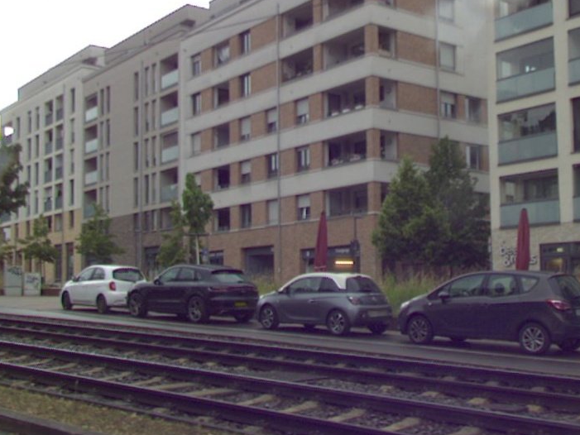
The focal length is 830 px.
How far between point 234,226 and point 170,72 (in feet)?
55.5

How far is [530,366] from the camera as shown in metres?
13.7

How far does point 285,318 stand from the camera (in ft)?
67.5

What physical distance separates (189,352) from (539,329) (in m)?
6.82

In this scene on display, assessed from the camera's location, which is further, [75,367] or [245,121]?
[245,121]

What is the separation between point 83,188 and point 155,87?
51.5ft

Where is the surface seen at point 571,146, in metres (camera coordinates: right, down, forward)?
(11.99, -2.92, 34.97)

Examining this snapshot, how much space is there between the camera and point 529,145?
3656 centimetres

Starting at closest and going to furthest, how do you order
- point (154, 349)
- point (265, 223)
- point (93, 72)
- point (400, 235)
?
1. point (154, 349)
2. point (400, 235)
3. point (265, 223)
4. point (93, 72)

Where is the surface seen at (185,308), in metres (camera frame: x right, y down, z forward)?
(-2.87, 2.45, 22.84)

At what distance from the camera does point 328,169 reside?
48.9 meters

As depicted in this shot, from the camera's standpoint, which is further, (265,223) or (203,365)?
(265,223)

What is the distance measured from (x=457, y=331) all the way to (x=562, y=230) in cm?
2008

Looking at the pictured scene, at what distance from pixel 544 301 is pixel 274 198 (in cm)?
3710

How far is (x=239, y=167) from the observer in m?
55.9

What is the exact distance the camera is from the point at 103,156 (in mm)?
73104

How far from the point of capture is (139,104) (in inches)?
2666

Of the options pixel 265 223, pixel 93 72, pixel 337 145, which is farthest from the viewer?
pixel 93 72

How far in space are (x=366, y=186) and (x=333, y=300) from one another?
2610 cm

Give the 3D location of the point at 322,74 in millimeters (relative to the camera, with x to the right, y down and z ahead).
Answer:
(1922, -8195, 48686)

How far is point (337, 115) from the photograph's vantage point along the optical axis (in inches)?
1968

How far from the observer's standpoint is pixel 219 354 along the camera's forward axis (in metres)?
14.4

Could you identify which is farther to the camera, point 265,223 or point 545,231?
point 265,223
